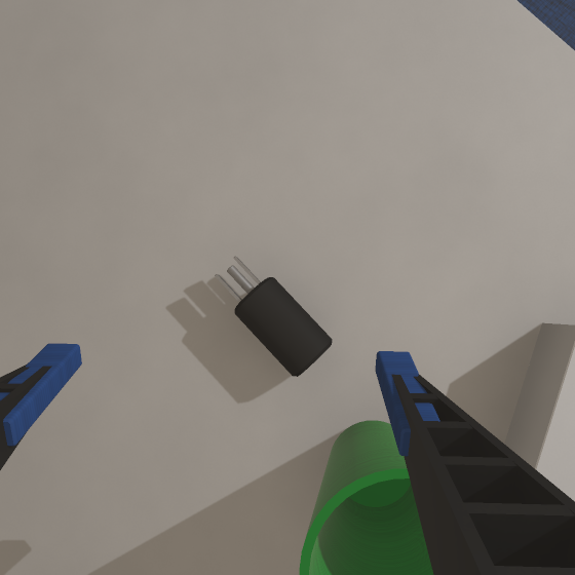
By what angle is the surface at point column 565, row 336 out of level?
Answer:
90 deg.
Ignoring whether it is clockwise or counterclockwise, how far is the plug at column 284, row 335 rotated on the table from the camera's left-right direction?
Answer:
47 deg.
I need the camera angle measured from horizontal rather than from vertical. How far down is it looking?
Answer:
85 deg.
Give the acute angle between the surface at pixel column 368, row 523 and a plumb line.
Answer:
5 deg.
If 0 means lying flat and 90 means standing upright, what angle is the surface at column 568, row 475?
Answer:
0 deg.
